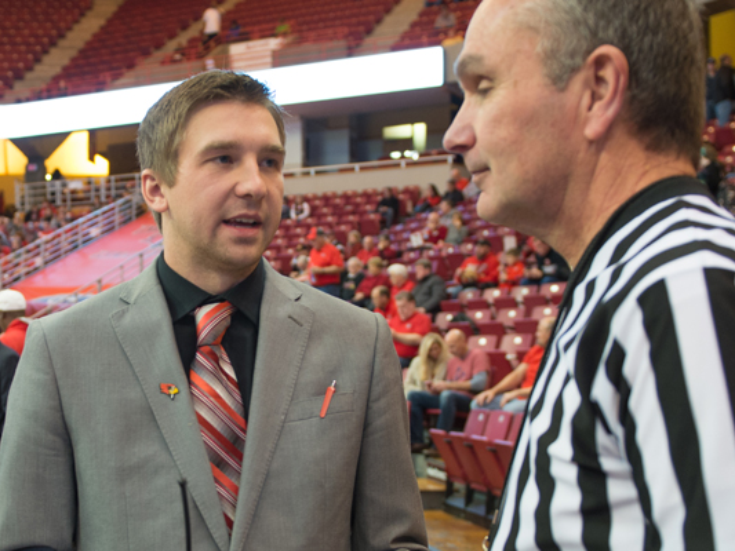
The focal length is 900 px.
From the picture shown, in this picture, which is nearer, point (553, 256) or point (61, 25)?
point (553, 256)

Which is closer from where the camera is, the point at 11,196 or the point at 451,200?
the point at 451,200

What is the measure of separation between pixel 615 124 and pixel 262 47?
65.9 feet

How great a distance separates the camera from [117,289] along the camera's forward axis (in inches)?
58.1

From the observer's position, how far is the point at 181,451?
131cm

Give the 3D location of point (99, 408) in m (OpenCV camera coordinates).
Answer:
(-0.40, 0.20, 1.33)

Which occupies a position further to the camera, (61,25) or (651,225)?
(61,25)

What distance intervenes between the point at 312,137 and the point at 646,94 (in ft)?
66.5

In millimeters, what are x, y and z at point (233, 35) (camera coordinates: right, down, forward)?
(-3206, -5760, 21440)

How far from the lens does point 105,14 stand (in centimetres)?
2592

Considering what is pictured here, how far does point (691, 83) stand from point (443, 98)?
1887 centimetres

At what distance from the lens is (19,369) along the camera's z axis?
4.45ft

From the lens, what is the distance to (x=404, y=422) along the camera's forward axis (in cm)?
152

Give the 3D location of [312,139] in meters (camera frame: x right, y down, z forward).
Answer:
(-1.29, -3.14, 20.86)

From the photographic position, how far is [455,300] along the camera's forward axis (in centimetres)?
959

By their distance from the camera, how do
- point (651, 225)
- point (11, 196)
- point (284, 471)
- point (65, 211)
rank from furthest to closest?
point (11, 196) → point (65, 211) → point (284, 471) → point (651, 225)

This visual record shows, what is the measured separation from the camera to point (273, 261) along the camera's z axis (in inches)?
548

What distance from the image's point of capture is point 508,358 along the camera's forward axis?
7499 mm

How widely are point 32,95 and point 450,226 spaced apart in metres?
14.0

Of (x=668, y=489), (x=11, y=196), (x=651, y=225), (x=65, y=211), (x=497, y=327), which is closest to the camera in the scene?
(x=668, y=489)

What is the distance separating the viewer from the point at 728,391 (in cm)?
65

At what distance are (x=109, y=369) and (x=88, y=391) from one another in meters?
0.05

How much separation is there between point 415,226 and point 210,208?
41.1 feet
